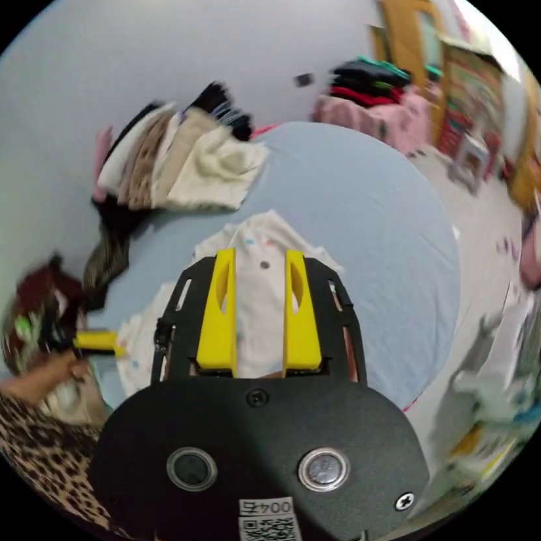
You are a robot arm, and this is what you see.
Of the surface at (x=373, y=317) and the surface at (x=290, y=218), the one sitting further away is the surface at (x=290, y=218).
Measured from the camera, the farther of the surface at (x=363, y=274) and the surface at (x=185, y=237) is the surface at (x=185, y=237).
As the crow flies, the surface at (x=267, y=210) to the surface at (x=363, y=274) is 313 millimetres.
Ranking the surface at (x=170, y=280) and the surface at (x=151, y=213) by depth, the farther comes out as the surface at (x=151, y=213).
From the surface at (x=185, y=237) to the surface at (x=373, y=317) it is 563 millimetres.
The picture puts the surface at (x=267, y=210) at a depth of 516 millimetres.
